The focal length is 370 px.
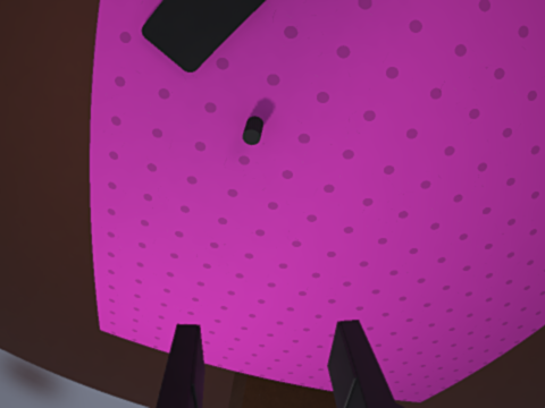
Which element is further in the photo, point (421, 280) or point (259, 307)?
point (259, 307)

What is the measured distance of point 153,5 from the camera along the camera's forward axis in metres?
0.31

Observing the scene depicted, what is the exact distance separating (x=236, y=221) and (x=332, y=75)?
23.6 centimetres

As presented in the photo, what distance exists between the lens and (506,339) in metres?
0.66

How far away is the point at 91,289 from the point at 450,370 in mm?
2080

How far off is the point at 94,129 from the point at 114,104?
5.0cm

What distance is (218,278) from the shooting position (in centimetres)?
58.4

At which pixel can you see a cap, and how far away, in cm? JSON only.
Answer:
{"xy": [252, 130], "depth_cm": 36.6}

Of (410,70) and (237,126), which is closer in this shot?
(410,70)

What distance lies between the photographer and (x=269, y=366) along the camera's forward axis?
2.616 ft

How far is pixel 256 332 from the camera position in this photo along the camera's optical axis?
2.270 ft

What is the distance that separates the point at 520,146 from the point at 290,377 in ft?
2.36

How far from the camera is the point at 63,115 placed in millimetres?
1276

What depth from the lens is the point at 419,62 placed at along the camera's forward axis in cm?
32.8

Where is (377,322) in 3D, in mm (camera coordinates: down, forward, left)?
(214, 632, -193)

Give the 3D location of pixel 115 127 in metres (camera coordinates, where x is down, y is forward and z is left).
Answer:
(-0.093, 0.410, 0.188)

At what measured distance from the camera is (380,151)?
1.315 feet

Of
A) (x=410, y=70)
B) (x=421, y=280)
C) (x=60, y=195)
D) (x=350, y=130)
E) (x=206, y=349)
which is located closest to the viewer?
(x=410, y=70)
